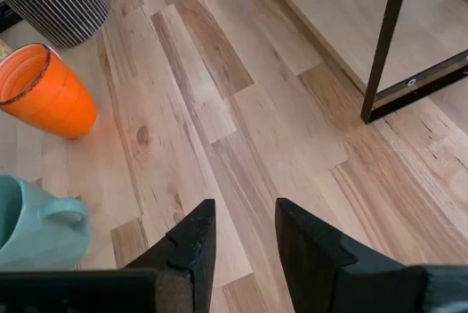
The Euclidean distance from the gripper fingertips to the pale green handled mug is 220 mm.
